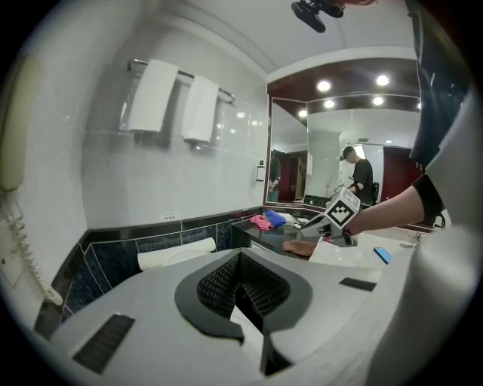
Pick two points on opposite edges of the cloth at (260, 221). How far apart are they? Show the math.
True size: about 15.2 cm
Endpoints: (253, 216), (270, 228)
Size in pixels = sqrt((270 - 253)^2 + (228 - 216)^2) = 21 px
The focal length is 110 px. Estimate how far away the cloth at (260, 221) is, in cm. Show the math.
Depth = focal length * true size / size in pixels = 110 * 15.2 / 21 = 79.6 cm
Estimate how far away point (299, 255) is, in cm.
46.0
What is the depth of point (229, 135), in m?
0.684
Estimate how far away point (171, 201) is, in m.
0.509
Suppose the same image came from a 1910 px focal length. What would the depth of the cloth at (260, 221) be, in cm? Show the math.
Depth = focal length * true size / size in pixels = 1910 * 15.2 / 21 = 1382.5 cm
